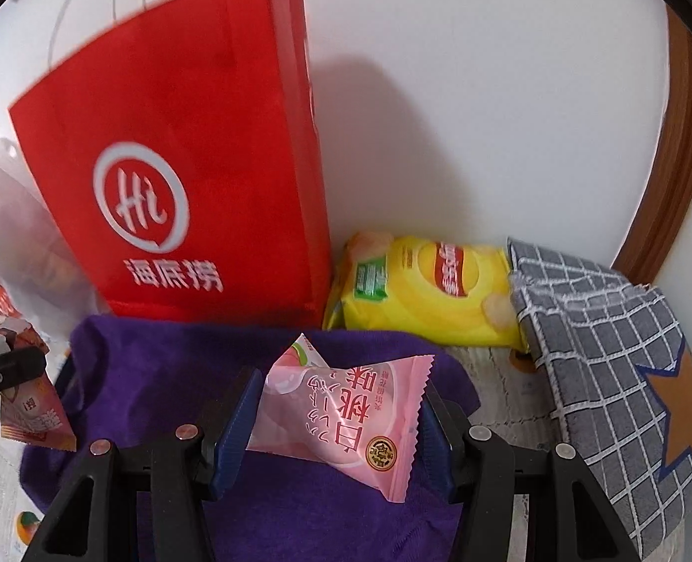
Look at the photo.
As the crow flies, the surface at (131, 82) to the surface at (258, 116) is 3 inches.
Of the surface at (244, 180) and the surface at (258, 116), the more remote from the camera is the surface at (244, 180).
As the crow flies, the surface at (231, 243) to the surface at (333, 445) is 5 inches.
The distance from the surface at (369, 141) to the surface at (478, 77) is 5 inches.
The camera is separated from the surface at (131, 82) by 4 inches.
